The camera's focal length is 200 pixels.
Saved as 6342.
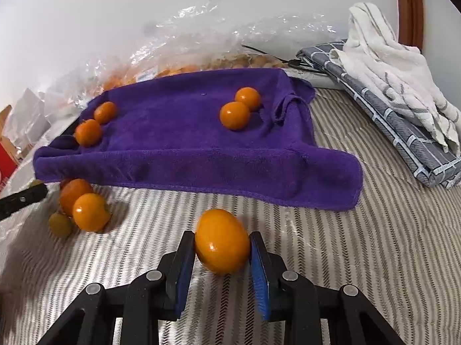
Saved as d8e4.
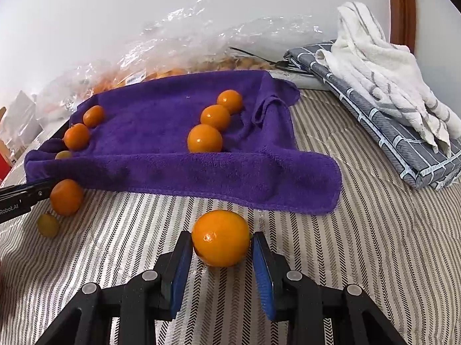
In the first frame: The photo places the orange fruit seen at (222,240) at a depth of 4.0 inches.
